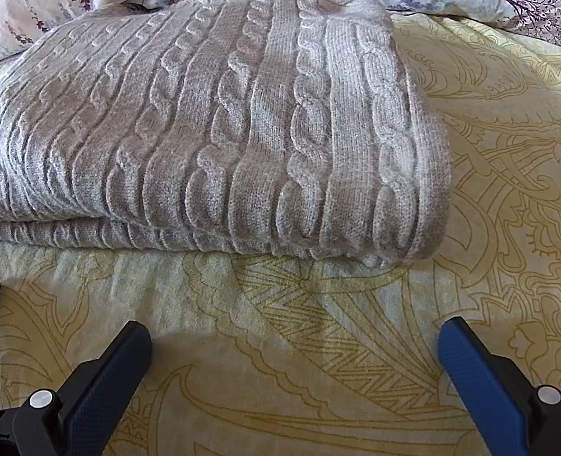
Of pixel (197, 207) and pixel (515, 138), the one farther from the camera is pixel (515, 138).
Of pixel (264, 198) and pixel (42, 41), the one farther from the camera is pixel (42, 41).
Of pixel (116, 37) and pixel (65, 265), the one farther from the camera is pixel (116, 37).
